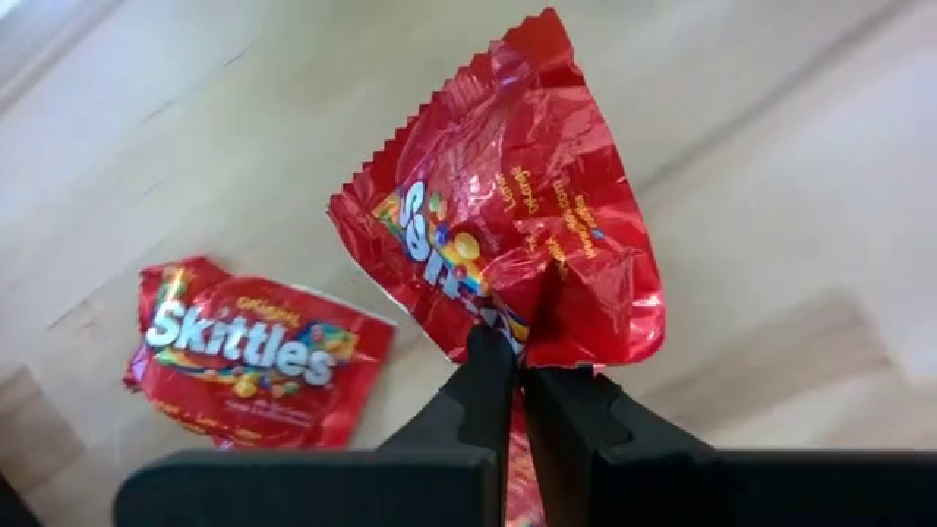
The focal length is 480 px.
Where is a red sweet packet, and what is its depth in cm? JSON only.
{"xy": [513, 221], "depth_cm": 8.9}
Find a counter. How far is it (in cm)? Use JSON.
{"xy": [762, 176], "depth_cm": 14.0}
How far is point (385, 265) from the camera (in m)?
0.115
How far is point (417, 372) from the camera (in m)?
0.156
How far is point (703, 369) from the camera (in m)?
0.148
